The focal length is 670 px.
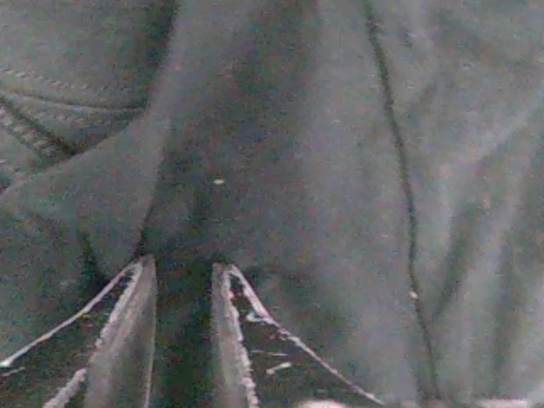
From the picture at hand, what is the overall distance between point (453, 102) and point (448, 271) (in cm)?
4.5

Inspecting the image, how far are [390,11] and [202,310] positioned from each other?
0.079 meters

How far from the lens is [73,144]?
0.436 feet

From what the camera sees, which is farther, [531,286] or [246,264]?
[531,286]

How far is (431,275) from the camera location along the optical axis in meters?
0.170

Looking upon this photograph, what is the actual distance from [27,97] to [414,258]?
97 millimetres

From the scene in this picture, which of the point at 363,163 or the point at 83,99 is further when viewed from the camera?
the point at 363,163

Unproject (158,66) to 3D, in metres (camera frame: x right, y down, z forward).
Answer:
(-0.023, -0.028, 0.131)

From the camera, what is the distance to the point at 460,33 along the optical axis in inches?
5.74

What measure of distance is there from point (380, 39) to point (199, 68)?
3.9 cm

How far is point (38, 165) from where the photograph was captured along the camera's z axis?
132 millimetres

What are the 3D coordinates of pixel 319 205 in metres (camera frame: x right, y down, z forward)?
(0.010, 0.000, 0.152)

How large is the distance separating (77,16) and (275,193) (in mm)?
56

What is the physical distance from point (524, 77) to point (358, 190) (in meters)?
0.044

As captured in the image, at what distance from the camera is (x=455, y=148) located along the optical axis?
156mm

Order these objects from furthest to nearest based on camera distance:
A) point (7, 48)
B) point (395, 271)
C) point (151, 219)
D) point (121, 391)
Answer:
point (395, 271)
point (151, 219)
point (7, 48)
point (121, 391)

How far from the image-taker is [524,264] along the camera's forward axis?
176mm

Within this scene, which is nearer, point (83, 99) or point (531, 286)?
point (83, 99)

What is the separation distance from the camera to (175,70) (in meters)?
0.131

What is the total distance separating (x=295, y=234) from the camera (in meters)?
0.153

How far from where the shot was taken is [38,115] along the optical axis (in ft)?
0.419

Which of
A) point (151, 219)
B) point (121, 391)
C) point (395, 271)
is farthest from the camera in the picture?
point (395, 271)

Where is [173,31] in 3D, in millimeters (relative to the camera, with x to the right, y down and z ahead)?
(-19, -34, 129)
